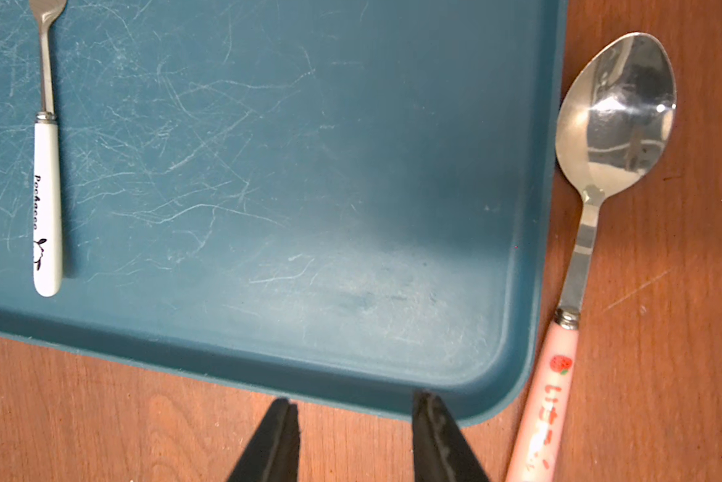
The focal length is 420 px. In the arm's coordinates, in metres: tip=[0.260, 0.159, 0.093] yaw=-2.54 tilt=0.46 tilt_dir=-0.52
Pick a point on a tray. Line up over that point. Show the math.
Tray: pixel (236, 129)
Spot straight below the gripper: (403, 309)
Offset right in the picture ≈ -0.074 m
Offset up in the picture ≈ 0.069 m
Picture right, in the arm's axes = (cos(yaw), sin(yaw)) = (cos(-2.54), sin(-2.54)) = (-0.824, -0.566)
Picture up, in the arm's axes = (-sin(yaw), cos(yaw)) = (0.566, -0.824)
Move = offset right · picture right + offset up · picture up = -0.074 · (-0.824, -0.566) + 0.069 · (0.566, -0.824) = (0.100, -0.015) m
Goal = tip + move = (0.260, 0.159) + (0.100, -0.015) = (0.360, 0.144) m
Distance to move = √(0.100² + (-0.015)²) = 0.101 m
Lined up before moving (within 0.02 m)? 0.101 ≥ 0.02, so no
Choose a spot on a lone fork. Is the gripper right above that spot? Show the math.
Lone fork: pixel (47, 181)
Spot straight below the gripper: (403, 309)
Offset right in the picture ≈ -0.171 m
Offset up in the picture ≈ 0.047 m
Picture right, in the arm's axes = (cos(yaw), sin(yaw)) = (cos(-2.54), sin(-2.54)) = (-0.824, -0.566)
Picture up, in the arm's axes = (-sin(yaw), cos(yaw)) = (0.566, -0.824)
Move = offset right · picture right + offset up · picture up = -0.171 · (-0.824, -0.566) + 0.047 · (0.566, -0.824) = (0.168, 0.058) m
Goal = tip + move = (0.260, 0.159) + (0.168, 0.058) = (0.428, 0.217) m
Distance to move = √(0.168² + 0.058²) = 0.178 m
Lined up (within 0.02 m)? 0.178 ≥ 0.02, so no
